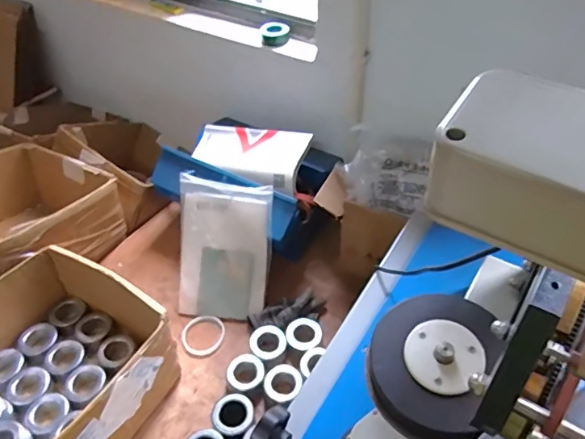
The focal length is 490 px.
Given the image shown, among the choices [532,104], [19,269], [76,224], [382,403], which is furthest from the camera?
[76,224]

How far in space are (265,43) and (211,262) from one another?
0.486 m

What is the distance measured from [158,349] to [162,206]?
0.472m

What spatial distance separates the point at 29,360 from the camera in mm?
892

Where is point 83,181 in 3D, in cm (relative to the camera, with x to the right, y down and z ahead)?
(-48.7, -8.9, 114.4)

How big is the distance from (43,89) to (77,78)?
0.372 feet

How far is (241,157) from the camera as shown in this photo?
1.061 meters

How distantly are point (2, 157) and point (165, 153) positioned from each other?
0.401m

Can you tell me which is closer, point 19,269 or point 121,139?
point 19,269

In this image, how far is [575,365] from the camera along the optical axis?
0.694 ft

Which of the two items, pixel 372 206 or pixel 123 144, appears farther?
pixel 123 144

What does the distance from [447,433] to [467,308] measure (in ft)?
0.382

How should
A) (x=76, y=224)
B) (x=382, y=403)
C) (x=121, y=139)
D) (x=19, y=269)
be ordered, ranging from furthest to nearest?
(x=121, y=139), (x=76, y=224), (x=19, y=269), (x=382, y=403)

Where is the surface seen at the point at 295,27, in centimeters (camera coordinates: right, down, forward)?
(0.7, -41.6, 106.1)

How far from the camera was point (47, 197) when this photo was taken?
115.7 centimetres

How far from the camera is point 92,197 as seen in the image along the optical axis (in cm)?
102.0

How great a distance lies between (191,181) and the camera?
0.975m

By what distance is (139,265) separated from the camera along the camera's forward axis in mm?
1115

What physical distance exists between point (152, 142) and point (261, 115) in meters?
0.408

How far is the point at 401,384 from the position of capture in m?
0.441

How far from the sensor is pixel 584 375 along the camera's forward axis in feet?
0.684

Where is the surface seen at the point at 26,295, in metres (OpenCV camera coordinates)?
(-0.498, 0.143, 0.919)

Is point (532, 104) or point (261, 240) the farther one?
point (261, 240)
